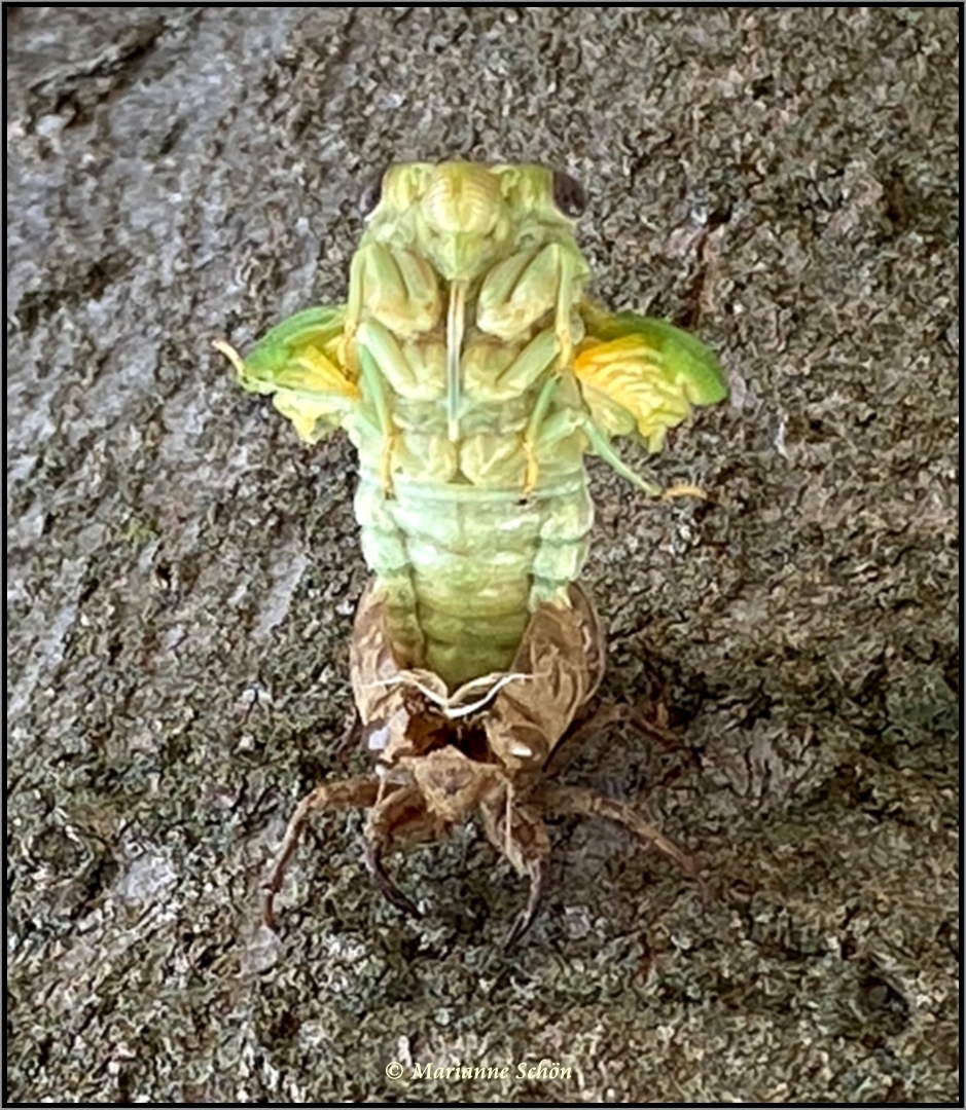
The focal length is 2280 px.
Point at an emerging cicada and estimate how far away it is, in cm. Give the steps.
Pixel: (471, 495)
Opposite edges: (483, 168), (510, 939)
Span in the image = √((510 − 483)² + (939 − 168)²) = 771 px
Physical span ≈ 5.2 cm
Depth = focal length × physical span ÷ span in the image = 2280 × 5.2 ÷ 771 = 15.4 cm
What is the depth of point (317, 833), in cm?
15.9
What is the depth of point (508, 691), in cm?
15.5
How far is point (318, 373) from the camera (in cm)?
15.4
